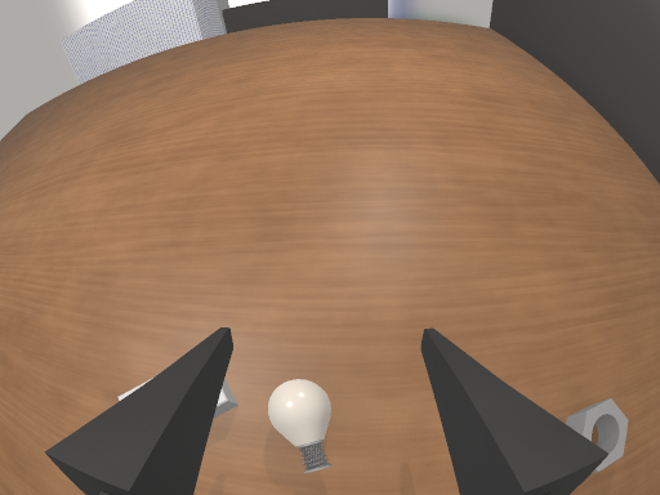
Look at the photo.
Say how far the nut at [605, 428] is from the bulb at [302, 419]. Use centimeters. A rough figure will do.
18 centimeters
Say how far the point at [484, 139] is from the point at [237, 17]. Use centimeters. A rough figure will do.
148 centimeters
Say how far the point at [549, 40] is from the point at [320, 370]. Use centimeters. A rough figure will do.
73 centimeters
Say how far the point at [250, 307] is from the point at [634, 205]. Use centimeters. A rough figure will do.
40 centimeters
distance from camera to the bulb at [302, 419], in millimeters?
120 millimeters
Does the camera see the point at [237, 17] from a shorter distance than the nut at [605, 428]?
No
